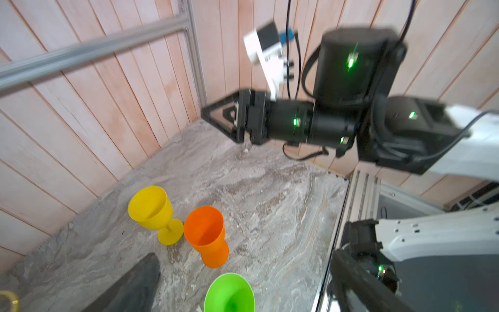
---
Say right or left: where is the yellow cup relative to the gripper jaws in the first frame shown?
left
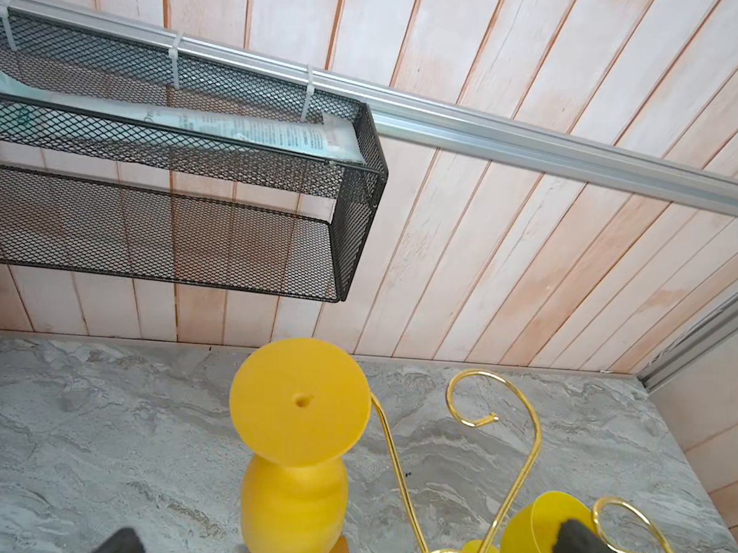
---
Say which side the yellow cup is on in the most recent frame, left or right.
right
